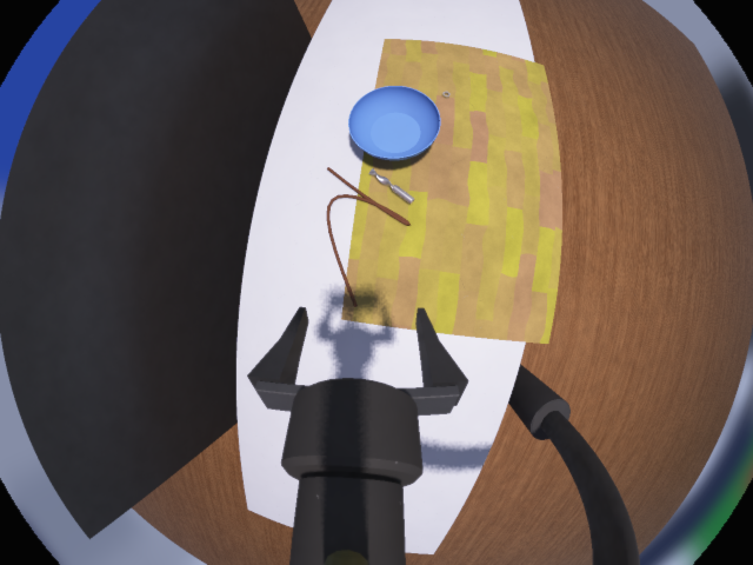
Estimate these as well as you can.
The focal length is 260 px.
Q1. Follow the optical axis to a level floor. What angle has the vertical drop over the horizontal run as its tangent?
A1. 83 degrees

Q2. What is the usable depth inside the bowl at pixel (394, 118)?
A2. 42 mm

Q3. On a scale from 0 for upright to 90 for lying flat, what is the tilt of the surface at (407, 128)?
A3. 90 degrees

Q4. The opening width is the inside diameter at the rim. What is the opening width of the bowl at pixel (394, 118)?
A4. 143 mm

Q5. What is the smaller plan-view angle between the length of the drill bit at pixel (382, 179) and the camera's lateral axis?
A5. 40 degrees

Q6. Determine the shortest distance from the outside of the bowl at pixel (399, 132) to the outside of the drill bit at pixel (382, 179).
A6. 23 mm

